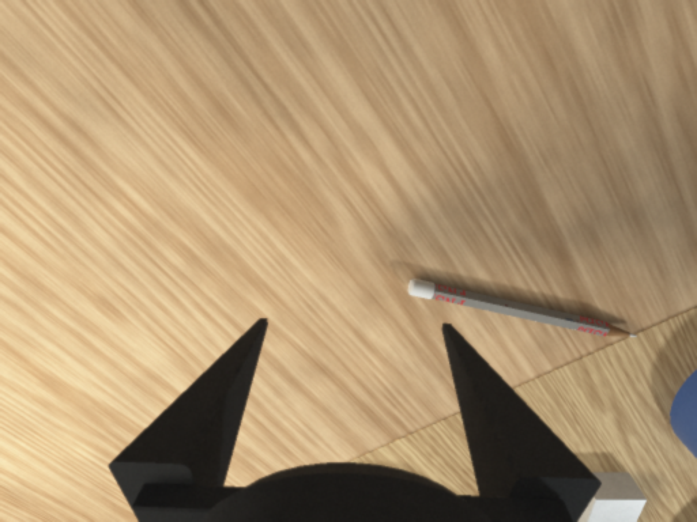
The block at (614, 499) and the pencil at (513, 309): which is further from the camera? -> The block.
quick q: pixel (665, 453) under 50 cm from the cam? -> Yes.
How far apart, point to point, are the block at (614, 499) and pixel (369, 14)? -> 33.2 cm.
Is pixel (51, 370) nearer than 60 cm to the camera or not? -> Yes.
Distance of pixel (606, 443) from the lens? -> 24.4 cm.
